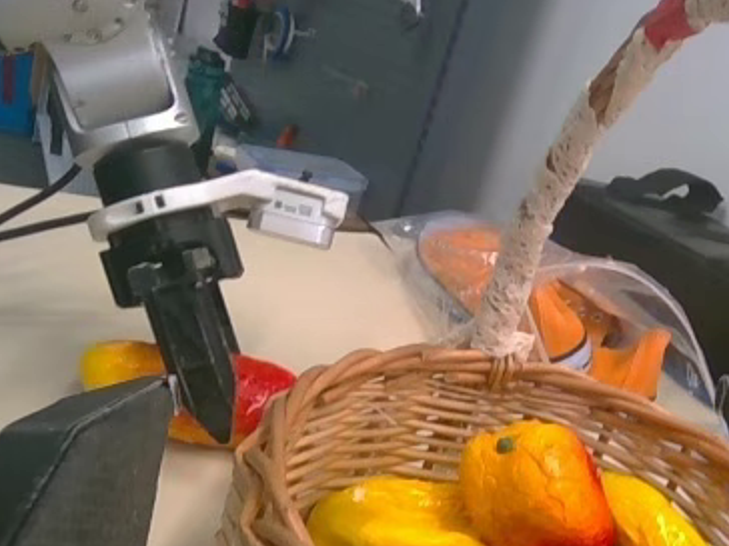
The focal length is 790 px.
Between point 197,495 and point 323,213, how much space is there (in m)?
0.14

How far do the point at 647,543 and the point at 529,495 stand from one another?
57 mm

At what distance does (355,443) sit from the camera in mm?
314

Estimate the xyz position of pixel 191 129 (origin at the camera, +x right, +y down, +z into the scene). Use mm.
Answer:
(-78, -65, 373)

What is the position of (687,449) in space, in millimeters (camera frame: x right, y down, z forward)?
(131, 71, 308)

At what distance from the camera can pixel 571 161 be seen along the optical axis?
29.4 centimetres

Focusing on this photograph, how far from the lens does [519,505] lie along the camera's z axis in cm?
27.5

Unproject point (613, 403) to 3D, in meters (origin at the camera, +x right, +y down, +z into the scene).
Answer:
(0.106, 0.055, 0.325)

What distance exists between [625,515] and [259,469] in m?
0.16

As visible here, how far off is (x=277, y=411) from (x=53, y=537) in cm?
18.5

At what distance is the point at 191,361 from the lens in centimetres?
35.0

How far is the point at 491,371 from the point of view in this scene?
1.082 feet

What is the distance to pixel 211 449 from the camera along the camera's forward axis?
396mm

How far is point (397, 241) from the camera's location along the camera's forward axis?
0.76 meters

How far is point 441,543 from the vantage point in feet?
0.94

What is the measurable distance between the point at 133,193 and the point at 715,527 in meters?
0.28

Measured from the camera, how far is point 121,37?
13.82 inches
